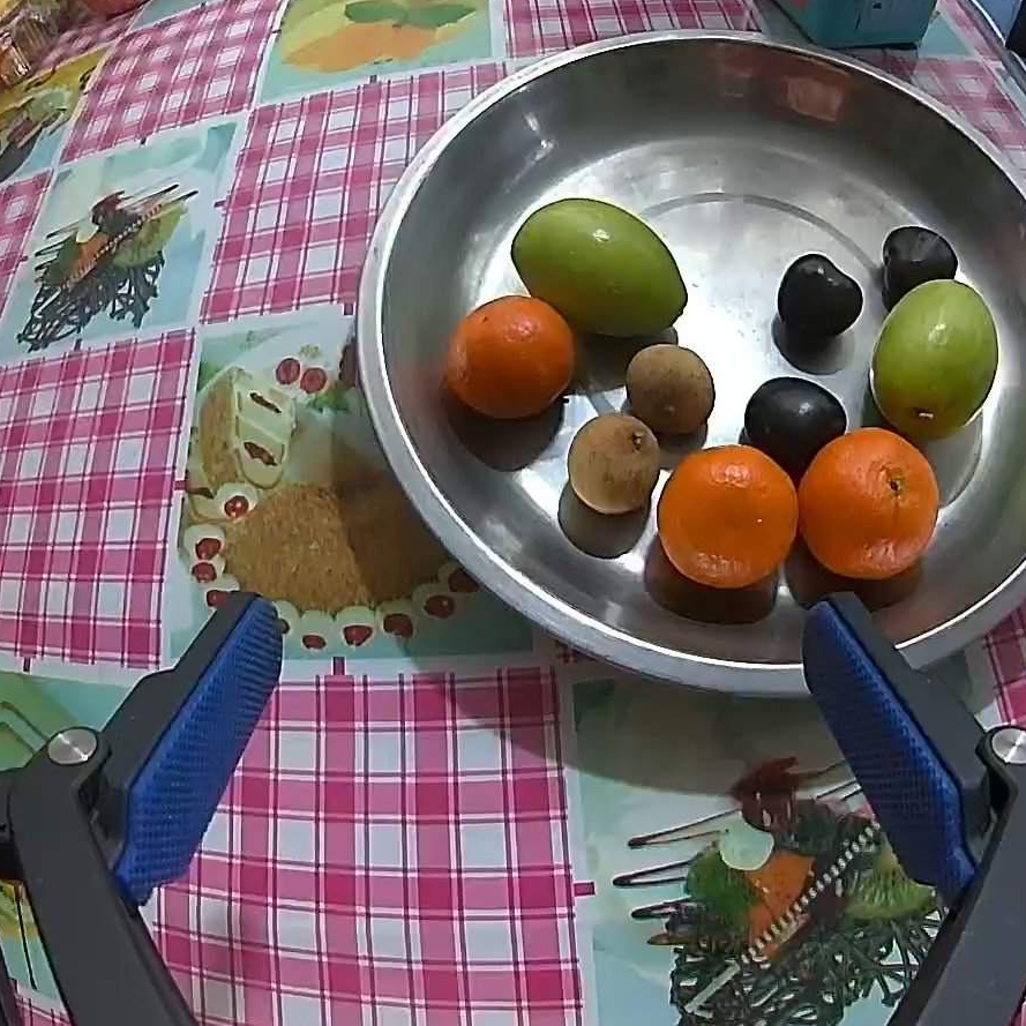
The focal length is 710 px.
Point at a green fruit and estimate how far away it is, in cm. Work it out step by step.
Location: (594, 261)
Opposite edges: (529, 216), (674, 321)
Apparent span = √((674 − 529)² + (321 − 216)²) = 179 px
Real span ≈ 5.3 cm
Depth = focal length × real span ÷ apparent span = 710 × 5.3 ÷ 179 = 21.0 cm
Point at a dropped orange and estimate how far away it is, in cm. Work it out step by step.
Location: (728, 501)
Opposite edges: (657, 517), (798, 517)
Apparent span = 798 − 657 = 141 px
Real span ≈ 3.6 cm
Depth = focal length × real span ÷ apparent span = 710 × 3.6 ÷ 141 = 18.1 cm
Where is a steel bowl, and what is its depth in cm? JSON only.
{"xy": [755, 152], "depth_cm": 25.6}
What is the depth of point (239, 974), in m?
0.137
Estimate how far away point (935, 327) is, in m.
0.179
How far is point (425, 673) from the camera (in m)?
0.186
